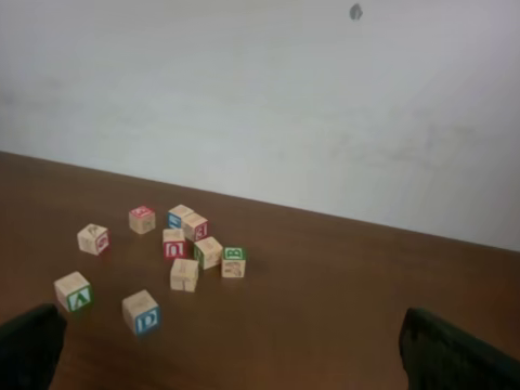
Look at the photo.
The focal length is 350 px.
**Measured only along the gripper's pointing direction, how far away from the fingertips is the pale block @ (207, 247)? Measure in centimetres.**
34.4 centimeters.

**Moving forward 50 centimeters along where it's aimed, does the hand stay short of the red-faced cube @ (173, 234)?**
No.

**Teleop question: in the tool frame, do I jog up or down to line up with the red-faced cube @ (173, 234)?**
Down.

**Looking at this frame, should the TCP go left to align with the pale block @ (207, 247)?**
Yes.

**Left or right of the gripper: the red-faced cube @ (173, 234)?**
Left.

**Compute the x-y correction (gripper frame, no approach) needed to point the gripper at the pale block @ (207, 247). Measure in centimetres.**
3.4 centimeters to the left, 20.1 centimeters down.

